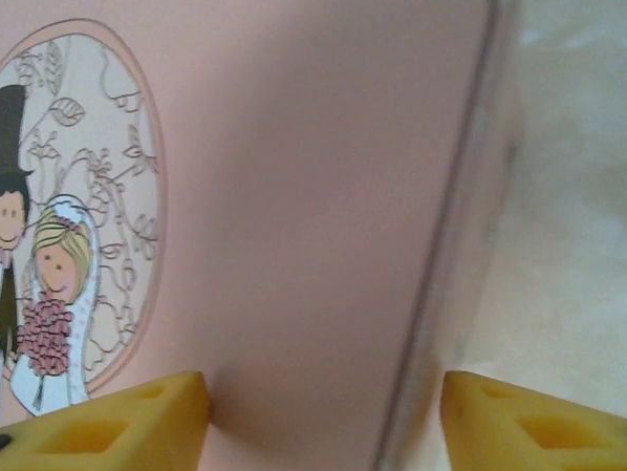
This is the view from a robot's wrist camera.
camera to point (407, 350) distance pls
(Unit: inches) 2.9 in
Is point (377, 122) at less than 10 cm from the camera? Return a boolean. true
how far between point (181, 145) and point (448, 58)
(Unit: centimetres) 6.3 cm
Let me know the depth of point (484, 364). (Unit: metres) 0.144 m
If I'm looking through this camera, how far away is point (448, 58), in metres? 0.070 m
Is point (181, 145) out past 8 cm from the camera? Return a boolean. true
